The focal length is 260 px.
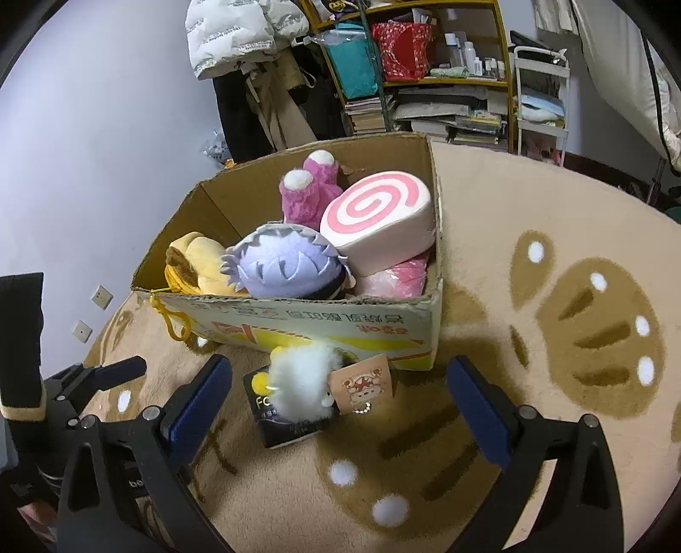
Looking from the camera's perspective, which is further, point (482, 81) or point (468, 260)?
point (482, 81)

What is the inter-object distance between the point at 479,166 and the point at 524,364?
0.913 feet

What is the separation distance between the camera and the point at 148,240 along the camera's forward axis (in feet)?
3.227

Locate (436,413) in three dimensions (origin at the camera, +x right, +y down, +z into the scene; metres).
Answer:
(0.069, 0.093, 0.161)

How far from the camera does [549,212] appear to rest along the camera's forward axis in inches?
8.72

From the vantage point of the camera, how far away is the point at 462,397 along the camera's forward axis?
0.087m

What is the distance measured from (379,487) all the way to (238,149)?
1.214 metres

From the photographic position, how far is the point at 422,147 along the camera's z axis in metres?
0.173

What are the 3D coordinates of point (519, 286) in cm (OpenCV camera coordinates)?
(15.7, 0.4, 19.0)

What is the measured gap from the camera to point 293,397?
147mm

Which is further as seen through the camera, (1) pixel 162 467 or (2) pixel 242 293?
(2) pixel 242 293

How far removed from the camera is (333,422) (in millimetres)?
180

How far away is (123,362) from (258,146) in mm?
1090

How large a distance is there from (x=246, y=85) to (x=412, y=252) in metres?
1.073

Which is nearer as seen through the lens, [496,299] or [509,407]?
[509,407]

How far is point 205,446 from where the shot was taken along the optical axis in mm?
189

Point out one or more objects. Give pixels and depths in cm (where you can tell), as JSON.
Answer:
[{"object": "black packet", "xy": [277, 419]}, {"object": "beige patterned rug", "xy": [532, 200], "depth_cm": 23.9}, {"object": "pink-swirl roll cushion", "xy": [379, 221], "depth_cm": 16.2}, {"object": "printed card tag", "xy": [362, 383], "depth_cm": 16.0}, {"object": "cardboard box", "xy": [324, 328], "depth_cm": 13.6}]

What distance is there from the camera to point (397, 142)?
6.98 inches
